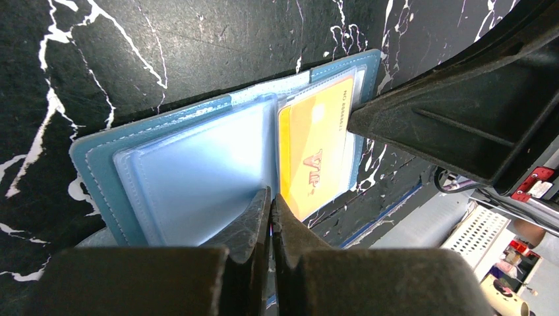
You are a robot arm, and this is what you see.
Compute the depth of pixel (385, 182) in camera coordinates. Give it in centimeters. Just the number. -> 28.6
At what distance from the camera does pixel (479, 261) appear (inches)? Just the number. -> 27.1
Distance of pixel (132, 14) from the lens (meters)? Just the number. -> 0.083
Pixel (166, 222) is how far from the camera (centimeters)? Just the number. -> 11.9
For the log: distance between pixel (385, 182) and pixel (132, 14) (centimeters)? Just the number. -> 26.3
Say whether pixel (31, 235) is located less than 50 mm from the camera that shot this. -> nope
